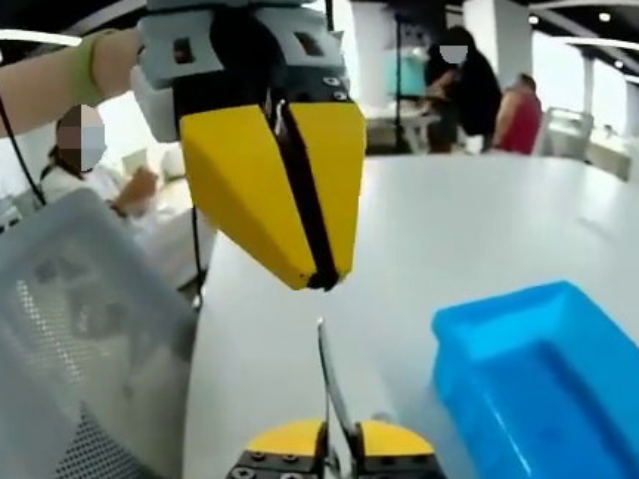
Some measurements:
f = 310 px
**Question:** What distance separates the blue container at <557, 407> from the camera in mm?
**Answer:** 136 millimetres

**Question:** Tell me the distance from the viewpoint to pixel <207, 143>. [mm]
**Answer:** 67 millimetres

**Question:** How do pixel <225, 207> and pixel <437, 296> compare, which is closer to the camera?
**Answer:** pixel <225, 207>

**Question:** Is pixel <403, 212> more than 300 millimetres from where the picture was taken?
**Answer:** yes

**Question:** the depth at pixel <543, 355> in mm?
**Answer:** 176 millimetres

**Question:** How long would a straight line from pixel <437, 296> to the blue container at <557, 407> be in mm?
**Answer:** 145 millimetres

